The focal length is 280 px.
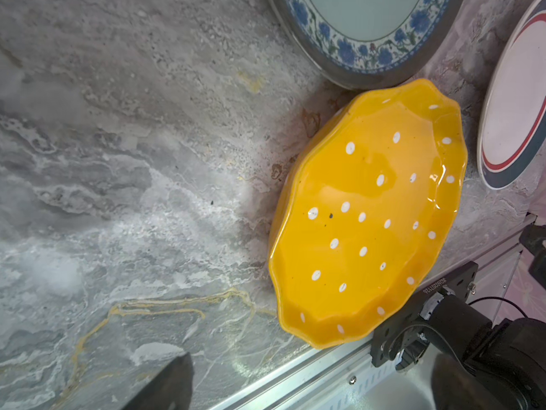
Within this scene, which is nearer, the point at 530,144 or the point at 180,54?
the point at 180,54

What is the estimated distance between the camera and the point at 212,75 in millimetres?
135

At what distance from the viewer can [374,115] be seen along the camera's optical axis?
17.6cm

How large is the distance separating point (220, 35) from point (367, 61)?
3.35 inches

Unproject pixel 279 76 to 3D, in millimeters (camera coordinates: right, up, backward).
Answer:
(4, 63, -149)

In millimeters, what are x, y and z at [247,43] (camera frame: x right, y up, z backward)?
(-11, 71, -137)

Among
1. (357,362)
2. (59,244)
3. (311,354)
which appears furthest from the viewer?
(357,362)

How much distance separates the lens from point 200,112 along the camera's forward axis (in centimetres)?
13.9

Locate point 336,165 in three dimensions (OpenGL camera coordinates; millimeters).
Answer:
(42, 24, -177)

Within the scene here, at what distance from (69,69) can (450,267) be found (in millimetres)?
403

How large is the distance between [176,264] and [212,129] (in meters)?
0.071

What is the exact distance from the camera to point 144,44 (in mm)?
120

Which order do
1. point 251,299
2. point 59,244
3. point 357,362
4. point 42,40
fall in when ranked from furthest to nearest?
1. point 357,362
2. point 251,299
3. point 59,244
4. point 42,40

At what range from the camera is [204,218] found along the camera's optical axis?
15.9 cm

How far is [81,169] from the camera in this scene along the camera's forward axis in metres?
0.127

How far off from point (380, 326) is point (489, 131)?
0.729 ft

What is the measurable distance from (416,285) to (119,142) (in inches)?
10.18

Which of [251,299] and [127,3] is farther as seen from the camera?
[251,299]

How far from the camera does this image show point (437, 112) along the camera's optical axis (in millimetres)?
194

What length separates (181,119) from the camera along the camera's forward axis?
0.447 ft

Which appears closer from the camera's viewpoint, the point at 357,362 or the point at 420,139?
the point at 420,139

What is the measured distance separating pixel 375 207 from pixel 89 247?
0.582 ft

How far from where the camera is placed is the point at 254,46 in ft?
0.456
